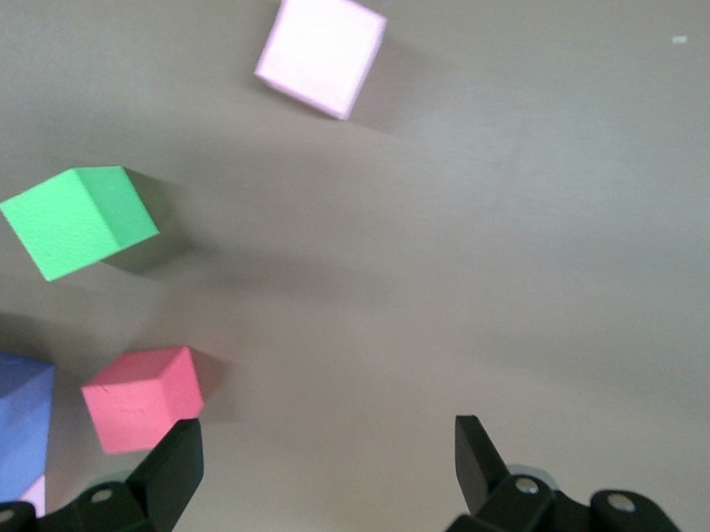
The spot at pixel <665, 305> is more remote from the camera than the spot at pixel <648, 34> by 5.4 centimeters.
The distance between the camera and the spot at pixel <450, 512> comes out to 42.6 centimeters.
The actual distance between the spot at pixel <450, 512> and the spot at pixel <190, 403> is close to 27.6 centimeters.
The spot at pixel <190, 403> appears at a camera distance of 36.9 centimeters.
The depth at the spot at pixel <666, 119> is 33.3 centimeters.
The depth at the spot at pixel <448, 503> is 42.3 centimeters.
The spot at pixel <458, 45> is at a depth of 31.9 centimeters.
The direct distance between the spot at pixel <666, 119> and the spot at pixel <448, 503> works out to 39.3 centimeters.
